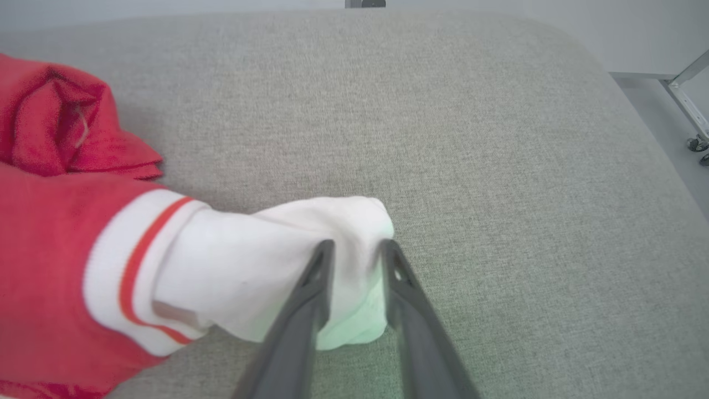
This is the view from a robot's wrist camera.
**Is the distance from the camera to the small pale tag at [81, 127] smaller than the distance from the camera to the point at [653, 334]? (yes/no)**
Yes

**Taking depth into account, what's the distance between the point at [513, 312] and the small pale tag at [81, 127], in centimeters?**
22.7 cm

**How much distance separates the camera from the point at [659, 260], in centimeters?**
16.1 cm

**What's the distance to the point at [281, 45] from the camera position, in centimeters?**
21.9 cm

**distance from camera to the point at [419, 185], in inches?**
6.6 in

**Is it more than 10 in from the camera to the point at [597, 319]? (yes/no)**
No

